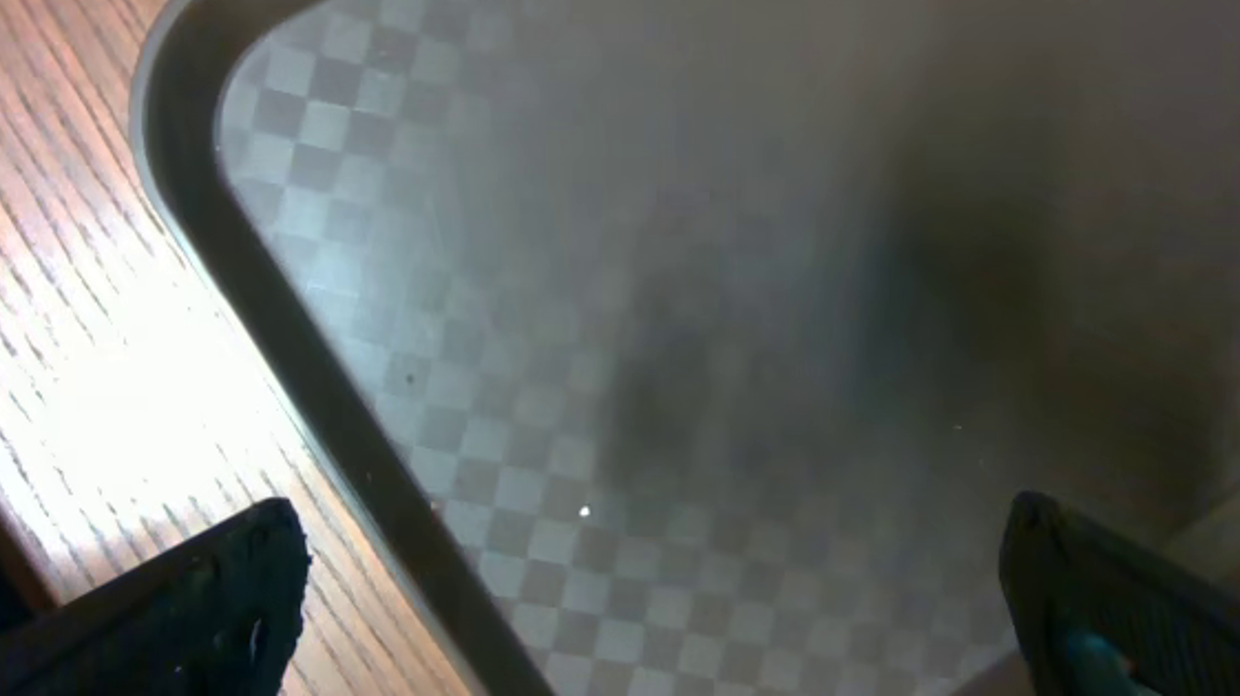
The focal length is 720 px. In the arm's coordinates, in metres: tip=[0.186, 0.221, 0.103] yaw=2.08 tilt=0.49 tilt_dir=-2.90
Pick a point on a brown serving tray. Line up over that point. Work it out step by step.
Brown serving tray: at (708, 233)
Spot straight below the gripper: (584, 432)
Offset right in the picture ≈ 0.036 m
Offset up in the picture ≈ 0.058 m
Picture right, in the arm's axes = (cos(yaw), sin(yaw)) = (cos(2.08), sin(2.08)) = (-0.487, 0.873)
Picture up, in the arm's axes = (-sin(yaw), cos(yaw)) = (-0.873, -0.487)
Move = offset right * picture right + offset up * picture up = 0.036 * (-0.487, 0.873) + 0.058 * (-0.873, -0.487) = (-0.068, 0.003) m
New position = tip + move = (0.186, 0.221) + (-0.068, 0.003) = (0.118, 0.224) m
Length of the move = sqrt((-0.068)^2 + 0.003^2) = 0.068 m
Lined up before the move (within 0.02 m)? 0.068 >= 0.02, so no
